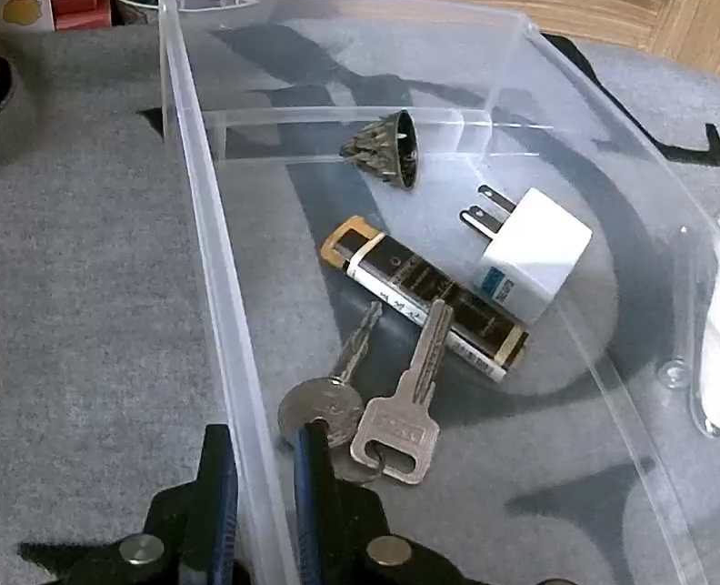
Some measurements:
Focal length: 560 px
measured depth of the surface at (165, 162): 22.2 centimetres
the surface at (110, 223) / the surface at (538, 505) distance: 18.2 centimetres
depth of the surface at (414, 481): 15.7 centimetres
